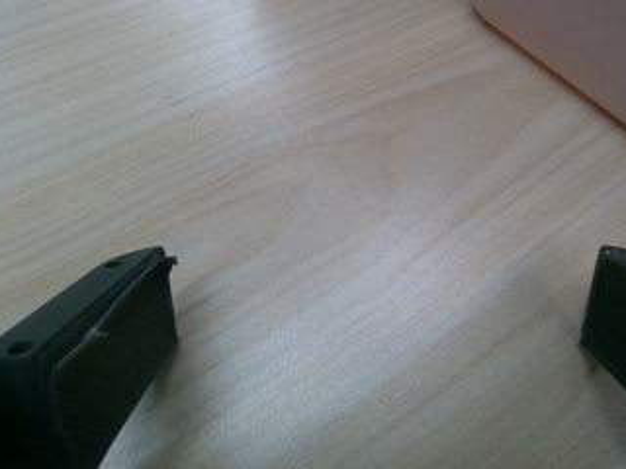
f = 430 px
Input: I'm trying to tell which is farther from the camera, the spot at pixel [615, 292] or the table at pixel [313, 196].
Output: Probably the table at pixel [313, 196].
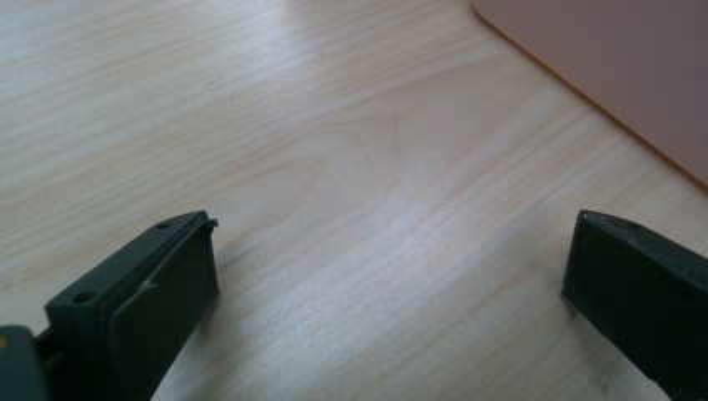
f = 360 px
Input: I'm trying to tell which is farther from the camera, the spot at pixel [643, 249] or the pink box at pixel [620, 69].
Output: Probably the pink box at pixel [620, 69].
